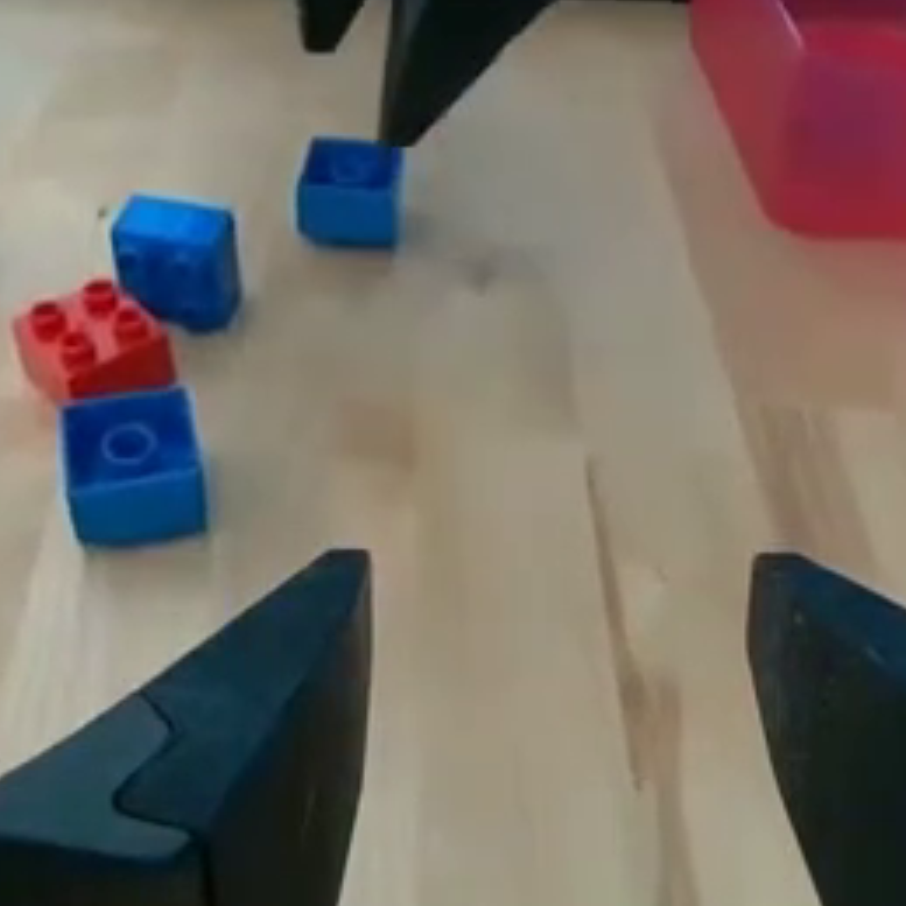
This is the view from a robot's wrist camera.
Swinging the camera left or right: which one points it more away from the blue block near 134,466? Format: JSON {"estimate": "right"}
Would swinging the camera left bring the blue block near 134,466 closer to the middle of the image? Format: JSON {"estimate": "yes"}
